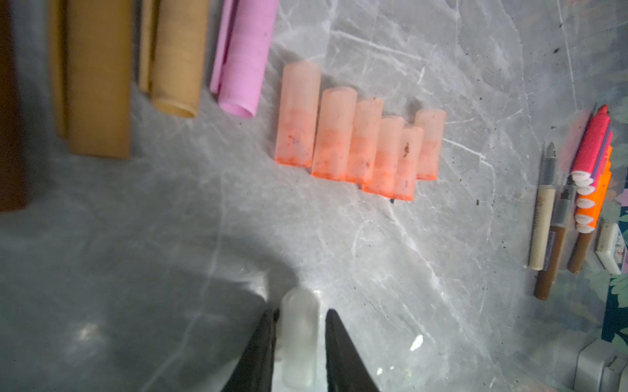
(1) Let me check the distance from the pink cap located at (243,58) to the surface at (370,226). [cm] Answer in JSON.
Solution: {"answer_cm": 9.5}
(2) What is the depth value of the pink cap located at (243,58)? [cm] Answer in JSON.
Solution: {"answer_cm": 7.4}
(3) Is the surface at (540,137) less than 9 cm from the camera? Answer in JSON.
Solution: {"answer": false}
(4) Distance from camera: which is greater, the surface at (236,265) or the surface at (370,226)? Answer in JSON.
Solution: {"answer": "surface at (370,226)"}
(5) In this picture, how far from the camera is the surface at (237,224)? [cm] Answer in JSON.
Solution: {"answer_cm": 8.7}
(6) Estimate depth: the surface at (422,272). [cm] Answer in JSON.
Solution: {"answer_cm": 14.6}
